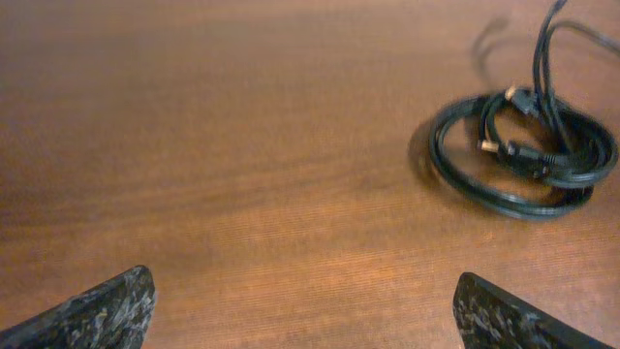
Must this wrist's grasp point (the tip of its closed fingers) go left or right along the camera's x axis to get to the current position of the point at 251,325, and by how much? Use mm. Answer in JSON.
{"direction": "left", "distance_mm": 41}

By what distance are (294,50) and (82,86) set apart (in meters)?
0.240

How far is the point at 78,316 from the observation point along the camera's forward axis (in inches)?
2.50

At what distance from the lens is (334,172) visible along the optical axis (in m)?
0.285

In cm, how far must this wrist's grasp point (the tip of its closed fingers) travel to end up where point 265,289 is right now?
15.1

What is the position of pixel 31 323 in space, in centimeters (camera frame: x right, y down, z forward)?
(-5.4, 2.9, 6.1)

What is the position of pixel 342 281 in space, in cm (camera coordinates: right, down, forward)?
(2.4, 8.0, 23.5)

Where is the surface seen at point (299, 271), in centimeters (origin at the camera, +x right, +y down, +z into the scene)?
(-0.8, 7.4, 23.9)

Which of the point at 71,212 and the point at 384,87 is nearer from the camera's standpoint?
the point at 71,212

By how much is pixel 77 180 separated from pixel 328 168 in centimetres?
22.9

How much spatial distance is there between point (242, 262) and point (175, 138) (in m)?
0.145

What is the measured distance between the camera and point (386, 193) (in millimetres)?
273

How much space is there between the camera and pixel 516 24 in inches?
15.51

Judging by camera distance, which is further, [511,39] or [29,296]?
[511,39]

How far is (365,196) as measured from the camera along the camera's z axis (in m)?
0.272

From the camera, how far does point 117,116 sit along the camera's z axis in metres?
0.323

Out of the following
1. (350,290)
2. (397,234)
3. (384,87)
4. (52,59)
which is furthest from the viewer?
(52,59)

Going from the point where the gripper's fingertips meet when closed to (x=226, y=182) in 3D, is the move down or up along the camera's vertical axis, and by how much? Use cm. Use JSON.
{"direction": "up", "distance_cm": 2.7}

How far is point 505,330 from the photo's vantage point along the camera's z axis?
0.243 feet

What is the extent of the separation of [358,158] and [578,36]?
334mm

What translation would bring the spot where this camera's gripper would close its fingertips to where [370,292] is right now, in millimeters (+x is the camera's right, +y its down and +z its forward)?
(45, 53, 136)

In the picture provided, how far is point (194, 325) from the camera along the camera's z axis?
0.725ft

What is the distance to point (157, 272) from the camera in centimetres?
24.0

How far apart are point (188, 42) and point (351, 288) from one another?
0.341 m

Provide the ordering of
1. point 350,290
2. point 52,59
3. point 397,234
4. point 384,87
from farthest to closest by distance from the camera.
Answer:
point 52,59, point 384,87, point 397,234, point 350,290

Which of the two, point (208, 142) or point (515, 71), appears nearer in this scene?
point (208, 142)

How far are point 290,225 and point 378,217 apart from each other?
0.241 feet
